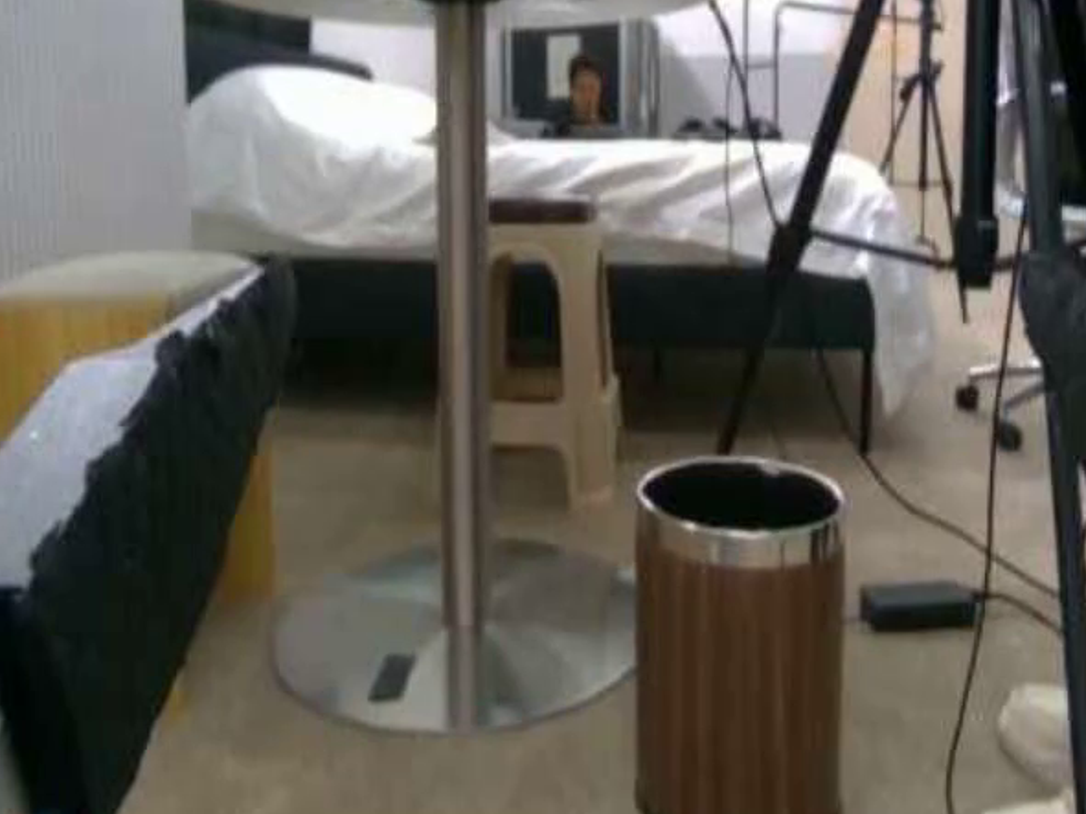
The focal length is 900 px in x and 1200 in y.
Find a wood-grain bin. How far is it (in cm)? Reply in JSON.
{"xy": [735, 651], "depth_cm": 80.9}
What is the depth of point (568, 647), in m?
1.227
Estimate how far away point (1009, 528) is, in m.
1.567
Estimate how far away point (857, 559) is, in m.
1.469
